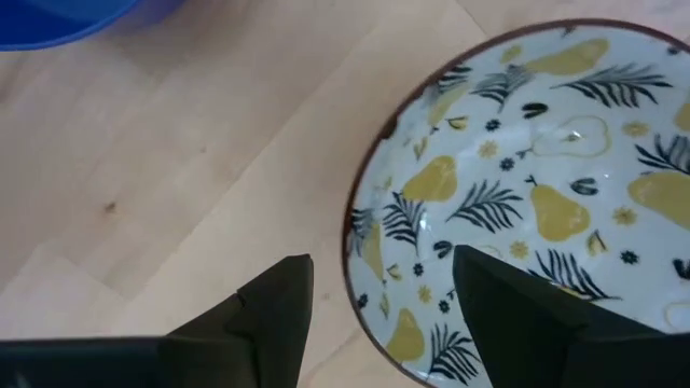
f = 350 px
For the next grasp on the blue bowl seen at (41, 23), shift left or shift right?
Left
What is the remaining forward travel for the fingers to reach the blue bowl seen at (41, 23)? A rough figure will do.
37 mm
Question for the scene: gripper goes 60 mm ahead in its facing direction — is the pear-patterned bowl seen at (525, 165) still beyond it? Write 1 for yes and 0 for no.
0
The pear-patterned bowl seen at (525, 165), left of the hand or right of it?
Right
